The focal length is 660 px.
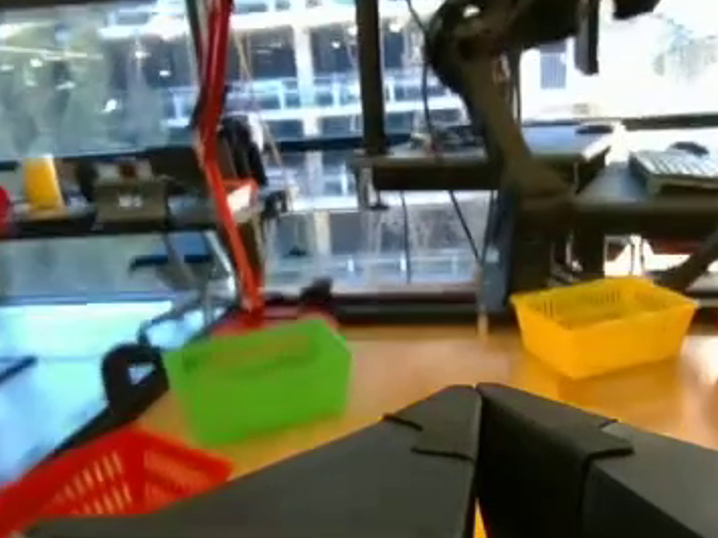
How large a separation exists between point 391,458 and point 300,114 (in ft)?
11.670

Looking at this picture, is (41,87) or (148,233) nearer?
(148,233)

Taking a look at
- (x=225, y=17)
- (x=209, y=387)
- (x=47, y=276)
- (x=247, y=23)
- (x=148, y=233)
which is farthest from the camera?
(x=47, y=276)

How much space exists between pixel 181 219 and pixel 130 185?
214mm

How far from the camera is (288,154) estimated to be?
356.7 cm

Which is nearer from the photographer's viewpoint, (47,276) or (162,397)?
(162,397)

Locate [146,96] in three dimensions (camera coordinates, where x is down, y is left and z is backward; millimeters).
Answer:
(-896, 1097, -3557)

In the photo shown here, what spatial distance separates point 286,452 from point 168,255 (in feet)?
9.581

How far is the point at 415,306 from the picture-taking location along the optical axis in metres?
0.835

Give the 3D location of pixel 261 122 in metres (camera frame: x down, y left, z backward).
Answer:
(-0.769, 0.503, -3.551)

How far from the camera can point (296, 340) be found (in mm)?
659

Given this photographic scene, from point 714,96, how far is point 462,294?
9.547ft

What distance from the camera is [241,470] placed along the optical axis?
51.7 cm

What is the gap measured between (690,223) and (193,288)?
115.46 inches

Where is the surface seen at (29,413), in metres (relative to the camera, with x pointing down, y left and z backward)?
(0.638, 1.438, -2.958)

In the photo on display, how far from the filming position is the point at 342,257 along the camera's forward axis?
3534 mm

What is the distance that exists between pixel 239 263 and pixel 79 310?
3840 mm

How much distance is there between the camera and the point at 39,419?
2.878 m

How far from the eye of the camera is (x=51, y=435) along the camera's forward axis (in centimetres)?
271.4

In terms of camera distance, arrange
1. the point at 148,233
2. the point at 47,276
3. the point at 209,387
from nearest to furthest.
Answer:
1. the point at 209,387
2. the point at 148,233
3. the point at 47,276

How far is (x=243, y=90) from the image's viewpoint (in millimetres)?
3524

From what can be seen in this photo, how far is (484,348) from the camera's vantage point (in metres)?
0.714

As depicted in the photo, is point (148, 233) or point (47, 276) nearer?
point (148, 233)
